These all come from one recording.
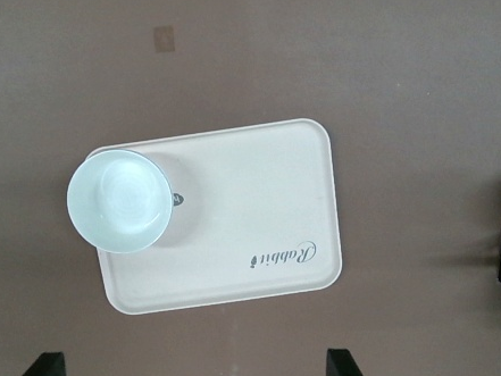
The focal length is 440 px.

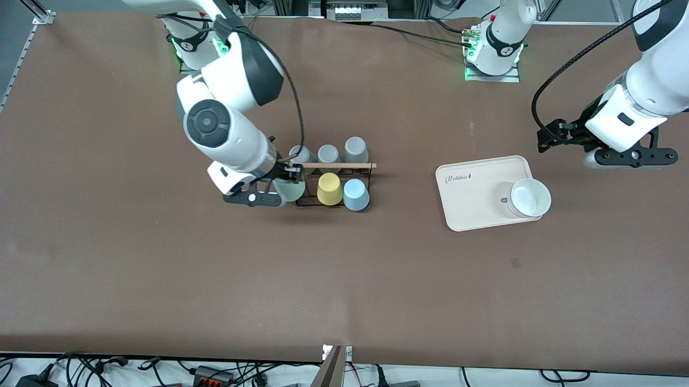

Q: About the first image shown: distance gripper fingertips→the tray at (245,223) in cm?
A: 39.9 centimetres
